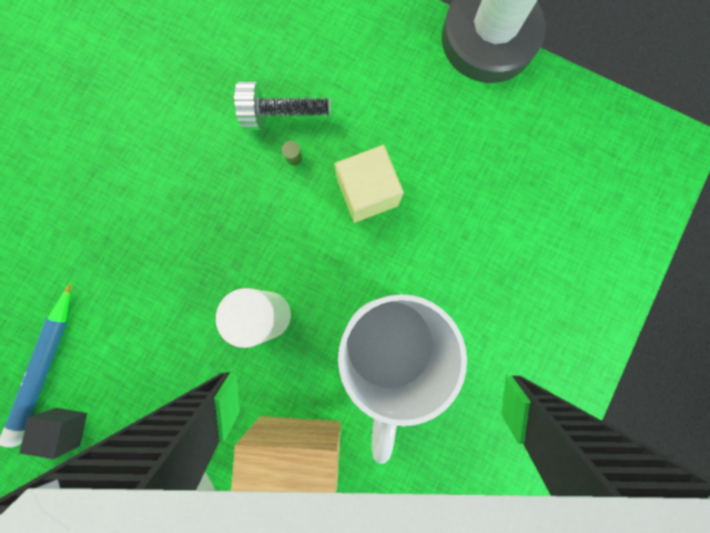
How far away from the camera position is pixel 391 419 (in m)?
0.224

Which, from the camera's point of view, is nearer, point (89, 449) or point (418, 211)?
point (89, 449)

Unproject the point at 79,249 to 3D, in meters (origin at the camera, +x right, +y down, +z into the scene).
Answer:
(-0.246, -0.015, 0.330)

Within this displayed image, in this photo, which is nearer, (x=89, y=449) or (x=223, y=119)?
(x=89, y=449)

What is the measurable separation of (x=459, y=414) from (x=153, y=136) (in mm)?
369

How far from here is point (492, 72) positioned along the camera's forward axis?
0.329 metres

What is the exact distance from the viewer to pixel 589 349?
1.046 feet

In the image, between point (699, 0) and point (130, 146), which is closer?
point (130, 146)

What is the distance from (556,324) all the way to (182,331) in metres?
0.325

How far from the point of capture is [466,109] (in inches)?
13.46

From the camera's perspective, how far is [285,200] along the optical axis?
13.13 inches

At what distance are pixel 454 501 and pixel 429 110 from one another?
0.338 m

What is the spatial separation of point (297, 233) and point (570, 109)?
0.905ft

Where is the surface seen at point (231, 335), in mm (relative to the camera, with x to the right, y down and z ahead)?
(-85, 48, 255)

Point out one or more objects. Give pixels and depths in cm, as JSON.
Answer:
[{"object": "bolt", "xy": [260, 107], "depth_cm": 31.8}, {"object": "cylinder", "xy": [252, 317], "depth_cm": 25.7}, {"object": "mug", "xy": [401, 364], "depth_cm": 31.4}, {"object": "cap", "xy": [292, 152], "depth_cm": 32.0}, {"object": "marker", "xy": [36, 373], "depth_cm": 30.5}, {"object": "block", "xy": [287, 456], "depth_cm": 24.9}]

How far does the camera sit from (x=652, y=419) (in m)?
1.166

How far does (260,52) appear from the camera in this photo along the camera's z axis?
34.9 centimetres

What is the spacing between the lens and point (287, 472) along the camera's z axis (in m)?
0.248
